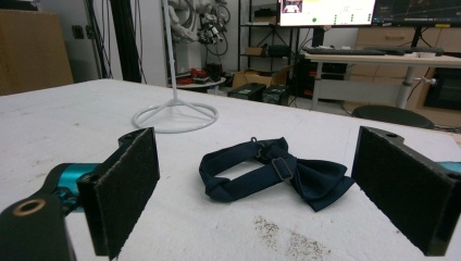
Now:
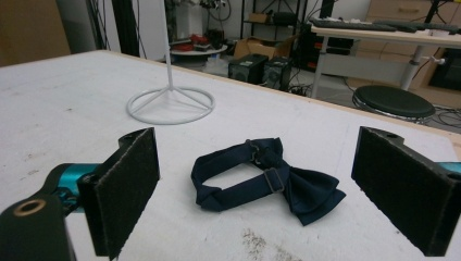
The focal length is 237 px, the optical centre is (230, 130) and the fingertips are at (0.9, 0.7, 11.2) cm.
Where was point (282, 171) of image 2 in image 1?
[289, 161]
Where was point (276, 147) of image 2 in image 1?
[281, 144]
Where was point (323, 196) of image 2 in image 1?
[332, 182]
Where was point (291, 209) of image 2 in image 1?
[302, 196]
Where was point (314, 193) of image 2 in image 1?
[323, 180]
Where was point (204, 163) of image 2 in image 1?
[211, 159]
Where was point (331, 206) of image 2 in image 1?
[341, 191]
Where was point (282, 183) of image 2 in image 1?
[290, 171]
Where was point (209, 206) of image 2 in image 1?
[218, 195]
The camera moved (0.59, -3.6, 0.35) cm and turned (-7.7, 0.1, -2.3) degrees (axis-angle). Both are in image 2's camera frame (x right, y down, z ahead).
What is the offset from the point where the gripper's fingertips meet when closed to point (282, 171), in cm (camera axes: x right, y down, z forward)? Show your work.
Match in image 1: (289, 161)
Lens distortion: small
Without the rotation = (289, 161) rotated by (7.7, -0.1, 2.3) degrees = (287, 131)
Shift in y = 131 - 171 = -40 px
Pixels from centre = 131 - 130 = 1 px
Depth = (focal length * move down - pixels from centre * move ahead) / shift = (237 * (-3.6) - 1 * 0.35) / (-40) = (-853.2 - 0.35) / (-40) = -853.55 / (-40) = 21.3 cm
Right of the camera = (x - centre x) * depth / focal length = (282 - 230) * 21.3 / 237 = 4.7 cm
Down from the camera = (y - centre y) * depth / focal length = (171 - 130) * 21.3 / 237 = 3.7 cm
From the fingertips = (right, down, depth) - fingertips = (4.7, 3.7, 21.3) - (0.9, 0.7, 11.2) = (3.8, 3.0, 10.1) cm
Would the fingertips close on that exact spot? no
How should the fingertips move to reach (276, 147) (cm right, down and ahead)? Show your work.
Match in image 1: (281, 144)
Lens distortion: small
Without the rotation = (281, 144) rotated by (7.7, -0.1, 2.3) degrees = (281, 114)
Shift in y = 114 - 147 = -33 px
Pixels from centre = 114 - 130 = -16 px
Depth = (focal length * move down - pixels from centre * move ahead) / shift = (237 * (-3.6) - (-16) * 0.35) / (-33) = (-853.2 - (-5.6)) / (-33) = -847.6 / (-33) = 25.7 cm
Right of the camera = (x - centre x) * depth / focal length = (276 - 230) * 25.7 / 237 = 5.0 cm
Down from the camera = (y - centre y) * depth / focal length = (147 - 130) * 25.7 / 237 = 1.8 cm
From the fingertips = (right, down, depth) - fingertips = (5.0, 1.8, 25.7) - (0.9, 0.7, 11.2) = (4.1, 1.1, 14.5) cm
Would the fingertips close on that exact spot? no
